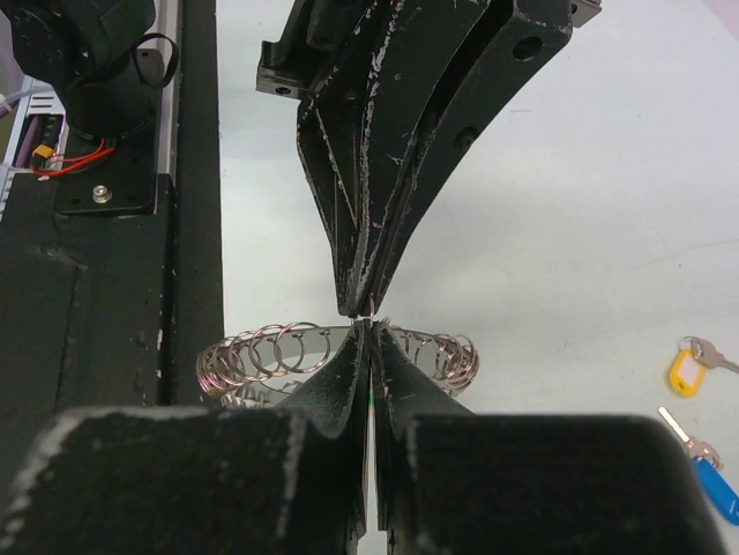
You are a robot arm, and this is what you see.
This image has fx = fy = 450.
So how far away from us is point (581, 446) in this picture? A rough figure will do.
Answer:
Approximately 33mm.
How far does point (221, 127) sit from point (245, 167)? A rough figure will do.
Answer:
Looks like 54mm.
Is the separation between point (582, 371) and the camera under 400mm? Return a boolean.
Answer:
True
Point (245, 167) and point (632, 115): which one is nearer to the camera?
Answer:
The closer one is point (245, 167).
